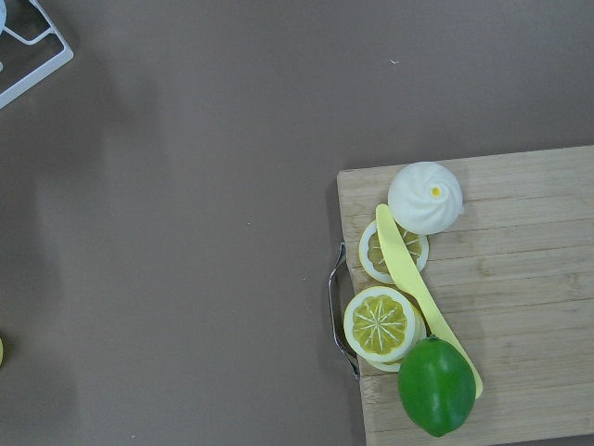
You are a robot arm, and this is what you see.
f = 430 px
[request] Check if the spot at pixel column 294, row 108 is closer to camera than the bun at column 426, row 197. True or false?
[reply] false
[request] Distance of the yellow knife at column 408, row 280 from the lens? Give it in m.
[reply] 0.355 meters from the camera.
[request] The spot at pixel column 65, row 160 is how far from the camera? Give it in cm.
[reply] About 39.6 centimeters from the camera.
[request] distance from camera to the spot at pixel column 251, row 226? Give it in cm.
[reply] Depth: 38.5 centimeters.
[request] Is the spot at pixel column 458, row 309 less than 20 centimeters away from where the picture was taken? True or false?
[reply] false
